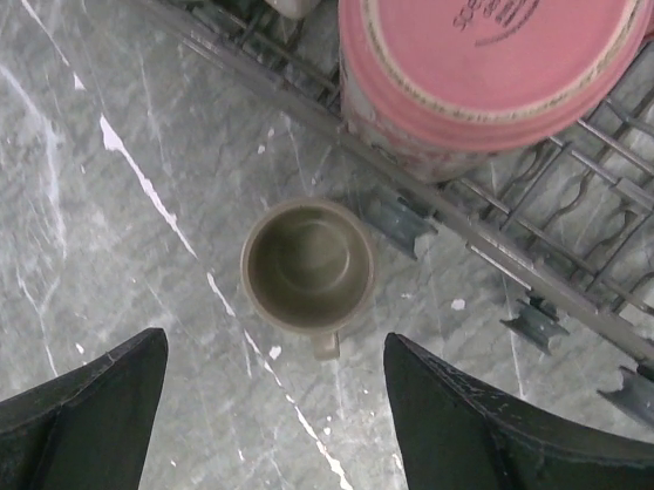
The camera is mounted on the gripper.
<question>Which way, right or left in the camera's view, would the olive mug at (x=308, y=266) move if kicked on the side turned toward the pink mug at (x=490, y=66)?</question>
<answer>left</answer>
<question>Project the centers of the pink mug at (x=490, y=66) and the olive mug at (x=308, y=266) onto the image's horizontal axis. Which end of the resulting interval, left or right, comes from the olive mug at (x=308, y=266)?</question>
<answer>left</answer>
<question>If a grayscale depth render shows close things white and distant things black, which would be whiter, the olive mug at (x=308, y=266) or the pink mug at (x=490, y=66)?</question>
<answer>the pink mug</answer>
